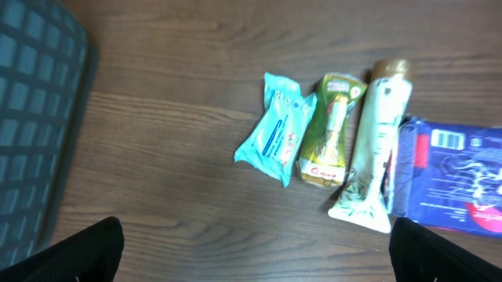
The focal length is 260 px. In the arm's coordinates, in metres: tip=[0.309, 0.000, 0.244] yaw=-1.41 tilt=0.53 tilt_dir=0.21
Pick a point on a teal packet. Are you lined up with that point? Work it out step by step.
Teal packet: pixel (269, 148)
Going straight down, the gripper lands at: (256, 180)
Error right in the picture: about 0.016 m
Error up in the picture: about 0.042 m
Picture right, in the arm's axes = (cos(yaw), sin(yaw)) = (cos(-1.41), sin(-1.41)) = (0.160, -0.987)
Picture up, in the arm's axes = (-sin(yaw), cos(yaw)) = (0.987, 0.160)
Move = error right * picture right + error up * picture up = 0.016 * (0.160, -0.987) + 0.042 * (0.987, 0.160) = (0.044, -0.009) m
Goal = tip + move = (0.309, 0.000) + (0.044, -0.009) = (0.353, -0.009) m
Length of the move = sqrt(0.044^2 + (-0.009)^2) = 0.045 m
Lined up (within 0.02 m)? 0.045 >= 0.02, so no
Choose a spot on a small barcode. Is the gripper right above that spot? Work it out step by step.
Small barcode: pixel (445, 139)
Going straight down, the gripper lands at: (256, 180)
Error right in the picture: about 0.211 m
Error up in the picture: about 0.051 m
Picture right, in the arm's axes = (cos(yaw), sin(yaw)) = (cos(-1.41), sin(-1.41)) = (0.160, -0.987)
Picture up, in the arm's axes = (-sin(yaw), cos(yaw)) = (0.987, 0.160)
Move = error right * picture right + error up * picture up = 0.211 * (0.160, -0.987) + 0.051 * (0.987, 0.160) = (0.084, -0.200) m
Goal = tip + move = (0.309, 0.000) + (0.084, -0.200) = (0.393, -0.200) m
Length of the move = sqrt(0.084^2 + (-0.200)^2) = 0.217 m
Lined up (within 0.02 m)? 0.217 >= 0.02, so no
